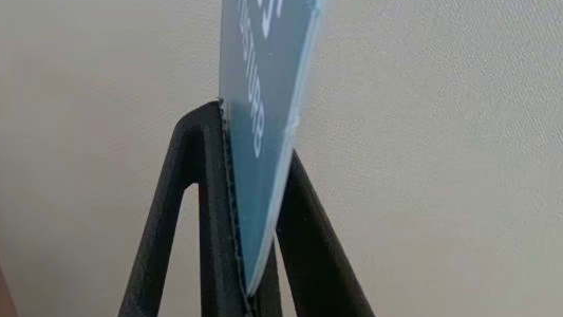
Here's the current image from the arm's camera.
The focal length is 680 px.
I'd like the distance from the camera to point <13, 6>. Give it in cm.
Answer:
approximately 45 cm
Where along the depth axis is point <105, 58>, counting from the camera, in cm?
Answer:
approximately 43 cm
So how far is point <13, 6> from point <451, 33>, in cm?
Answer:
approximately 30 cm
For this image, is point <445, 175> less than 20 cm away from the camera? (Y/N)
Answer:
N
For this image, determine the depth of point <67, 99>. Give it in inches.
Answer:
approximately 19 in
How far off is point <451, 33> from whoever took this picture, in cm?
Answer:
approximately 31 cm
